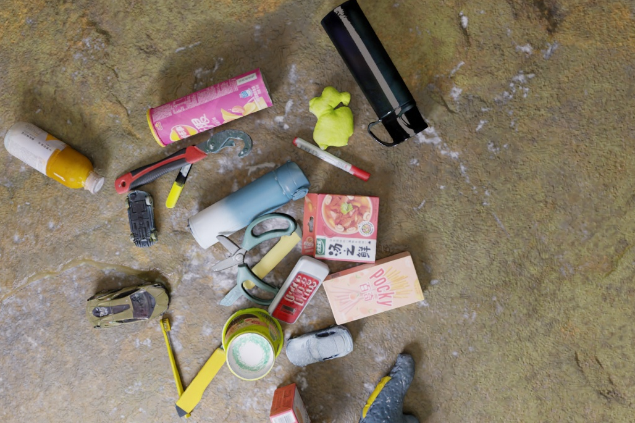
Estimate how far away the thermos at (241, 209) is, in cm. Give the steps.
Edge pixels: (193, 237), (304, 174)
Actual span across the view ≈ 22.2 cm
Span in pixels = sqrt((304 - 193)^2 + (237 - 174)^2) = 128 px
Focal length ≈ 570 px
Distance = focal length * actual span / span in pixels = 570 * 22.2 / 128 = 98.9 cm
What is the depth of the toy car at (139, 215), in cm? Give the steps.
Edge pixels: (139, 190), (145, 247)
Actual span across the view ≈ 10.5 cm
Span in pixels = sqrt((145 - 139)^2 + (247 - 190)^2) = 57 px
Distance = focal length * actual span / span in pixels = 570 * 10.5 / 57 = 105.0 cm
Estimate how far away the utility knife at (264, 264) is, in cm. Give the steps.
Edge pixels: (266, 215), (266, 306)
Actual span across the view ≈ 16.3 cm
Span in pixels = 306 - 215 = 91 px
Distance = focal length * actual span / span in pixels = 570 * 16.3 / 91 = 102.1 cm
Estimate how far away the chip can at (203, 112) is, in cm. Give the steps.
Edge pixels: (151, 129), (267, 86)
Actual span across the view ≈ 21.4 cm
Span in pixels = sqrt((267 - 151)^2 + (129 - 86)^2) = 124 px
Distance = focal length * actual span / span in pixels = 570 * 21.4 / 124 = 98.4 cm
